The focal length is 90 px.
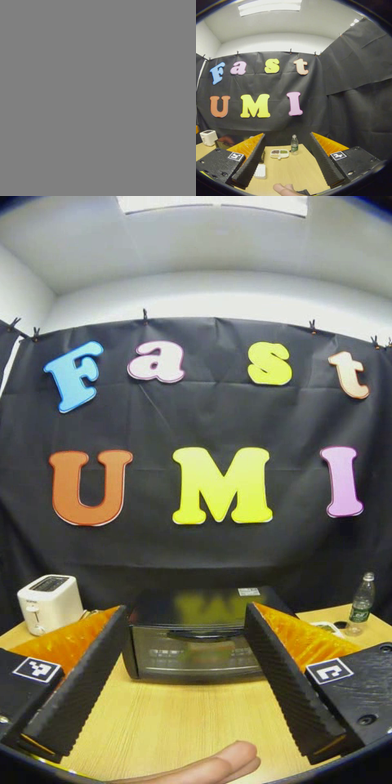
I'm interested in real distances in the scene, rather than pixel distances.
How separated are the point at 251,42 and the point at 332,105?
5.716 ft

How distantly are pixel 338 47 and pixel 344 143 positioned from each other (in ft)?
4.17

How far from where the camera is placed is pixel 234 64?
94.3cm

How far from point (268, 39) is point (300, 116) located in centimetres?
163.0

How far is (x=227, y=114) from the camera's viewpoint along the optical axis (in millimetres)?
808

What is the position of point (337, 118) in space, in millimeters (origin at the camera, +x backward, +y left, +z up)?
(-946, -527, -274)

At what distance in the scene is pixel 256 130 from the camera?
87.5 cm

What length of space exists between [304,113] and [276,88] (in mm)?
506

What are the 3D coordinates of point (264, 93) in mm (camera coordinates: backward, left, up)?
(-1035, 361, 68)

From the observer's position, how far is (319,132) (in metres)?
1.05

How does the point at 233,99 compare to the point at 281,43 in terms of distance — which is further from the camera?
the point at 281,43

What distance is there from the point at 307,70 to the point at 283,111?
73.6cm

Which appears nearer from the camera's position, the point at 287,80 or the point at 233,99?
the point at 233,99

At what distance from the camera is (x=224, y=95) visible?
842mm

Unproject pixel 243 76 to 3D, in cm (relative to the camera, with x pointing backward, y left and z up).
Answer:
(-98.5, 65.8, 33.1)

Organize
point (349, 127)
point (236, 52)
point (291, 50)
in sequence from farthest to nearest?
point (291, 50) → point (236, 52) → point (349, 127)

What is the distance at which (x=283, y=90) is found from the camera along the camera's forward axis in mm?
1093

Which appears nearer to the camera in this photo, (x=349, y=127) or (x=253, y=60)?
(x=349, y=127)

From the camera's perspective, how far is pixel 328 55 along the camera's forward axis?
41.02 inches

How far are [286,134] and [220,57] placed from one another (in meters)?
1.58

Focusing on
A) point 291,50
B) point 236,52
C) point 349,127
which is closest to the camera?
point 349,127

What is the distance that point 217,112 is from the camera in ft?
2.48

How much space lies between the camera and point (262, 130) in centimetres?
90.1
